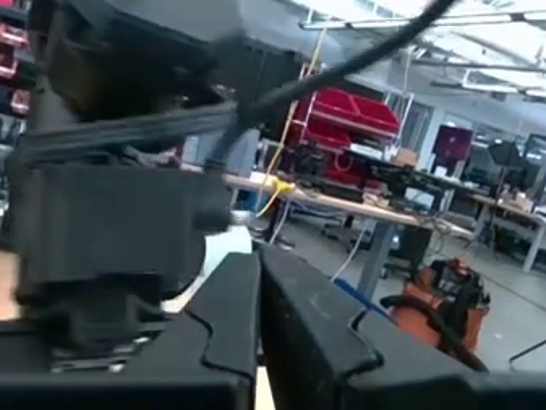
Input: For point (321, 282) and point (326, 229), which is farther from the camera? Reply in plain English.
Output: The farther one is point (326, 229).
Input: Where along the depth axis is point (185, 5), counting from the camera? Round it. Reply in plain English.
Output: Roughly 17 cm.
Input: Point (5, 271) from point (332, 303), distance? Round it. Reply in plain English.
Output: Roughly 65 cm in a straight line.
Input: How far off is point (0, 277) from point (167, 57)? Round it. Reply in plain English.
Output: Straight line: 55 cm.
